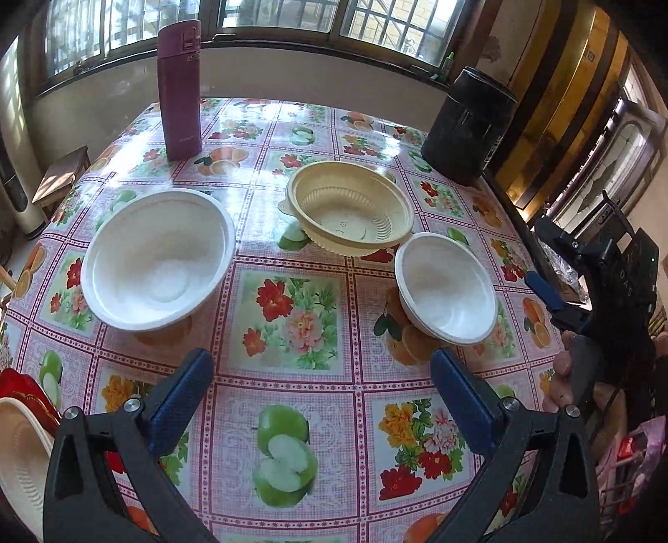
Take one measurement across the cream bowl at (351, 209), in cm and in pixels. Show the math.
Physical size: about 13.9 cm
Edge pixels: (286, 187), (411, 231)
Size in the image = sqrt((411 - 286)^2 + (231 - 187)^2) = 133 px
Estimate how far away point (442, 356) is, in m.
0.096
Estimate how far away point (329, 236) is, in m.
0.233
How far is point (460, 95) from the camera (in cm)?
35.1
